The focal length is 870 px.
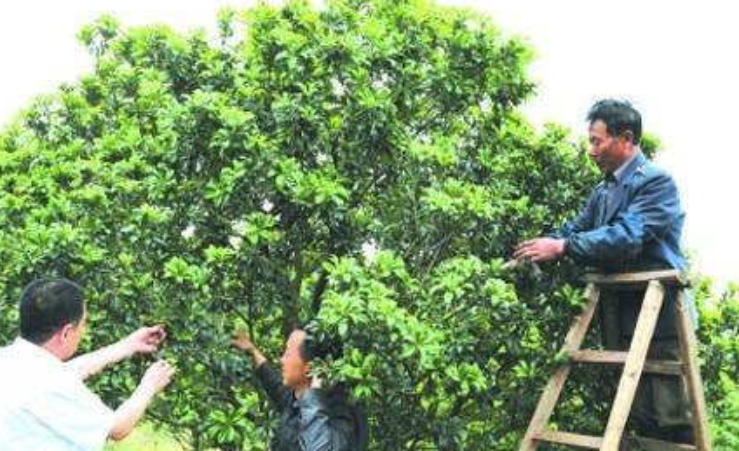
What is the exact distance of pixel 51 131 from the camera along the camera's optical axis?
10.3 metres

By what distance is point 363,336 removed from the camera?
5388 millimetres

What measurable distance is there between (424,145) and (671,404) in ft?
8.61

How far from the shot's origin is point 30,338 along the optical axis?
180 inches

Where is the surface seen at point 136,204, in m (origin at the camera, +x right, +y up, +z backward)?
(-1.79, 0.16, -6.71)

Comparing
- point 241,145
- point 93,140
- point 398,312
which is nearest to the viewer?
point 398,312

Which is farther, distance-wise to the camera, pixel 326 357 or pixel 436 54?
pixel 436 54

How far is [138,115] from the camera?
863 cm

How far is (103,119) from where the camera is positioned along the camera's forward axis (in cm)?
955

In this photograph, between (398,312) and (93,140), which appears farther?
(93,140)

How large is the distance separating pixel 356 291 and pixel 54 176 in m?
3.85

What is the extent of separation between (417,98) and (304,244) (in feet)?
4.94

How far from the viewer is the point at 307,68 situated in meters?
6.61

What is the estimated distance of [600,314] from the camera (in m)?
6.49

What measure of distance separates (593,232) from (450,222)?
3.45ft

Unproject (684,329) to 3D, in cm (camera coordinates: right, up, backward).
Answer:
(216, -72, -587)

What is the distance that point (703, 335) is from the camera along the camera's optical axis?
7606 millimetres

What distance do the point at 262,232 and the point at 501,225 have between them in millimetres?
1760

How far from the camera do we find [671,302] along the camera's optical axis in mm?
6006

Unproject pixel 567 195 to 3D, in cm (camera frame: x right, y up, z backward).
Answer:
(156, 23, -679)

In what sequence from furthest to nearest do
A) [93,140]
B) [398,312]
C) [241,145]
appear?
[93,140], [241,145], [398,312]

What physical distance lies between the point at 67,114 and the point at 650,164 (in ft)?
23.0
